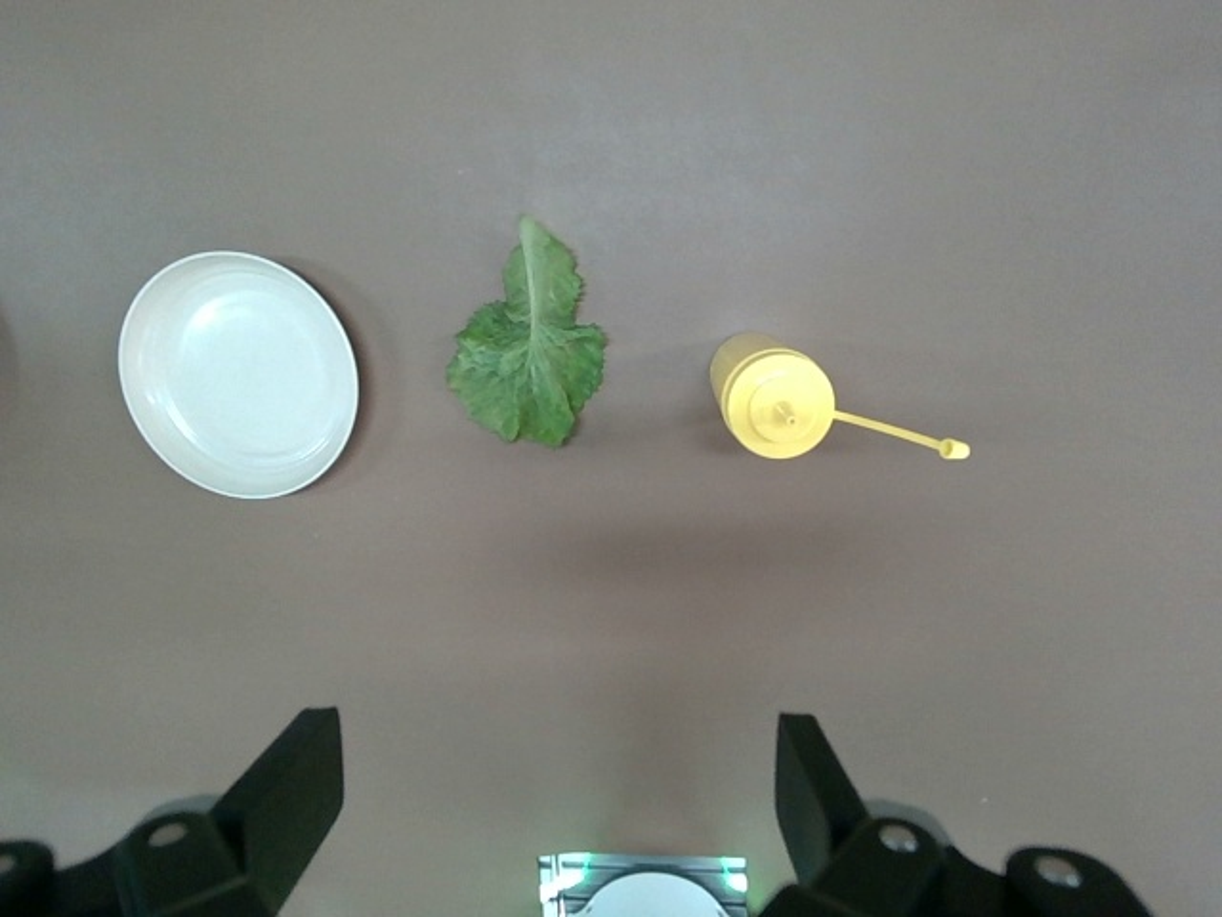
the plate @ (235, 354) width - 19.7cm
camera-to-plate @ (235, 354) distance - 60.6cm
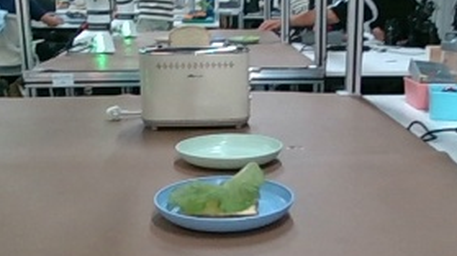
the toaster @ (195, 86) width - 17.0cm
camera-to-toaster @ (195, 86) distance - 140.7cm
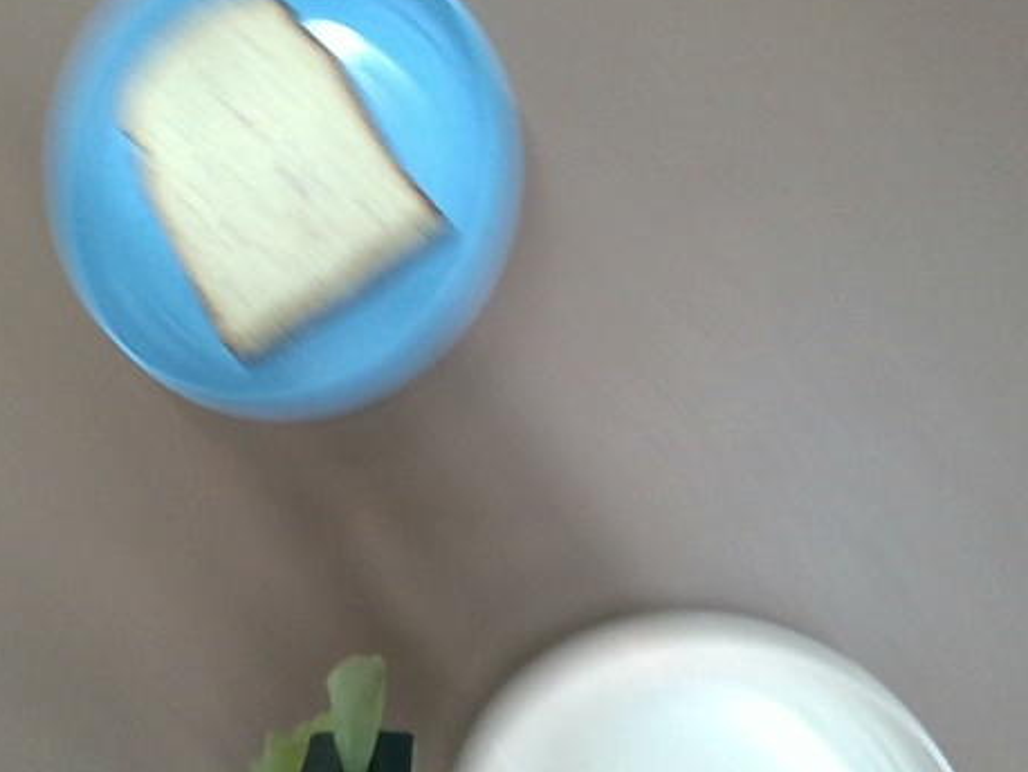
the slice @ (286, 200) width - 9.6cm
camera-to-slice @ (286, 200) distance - 35.0cm
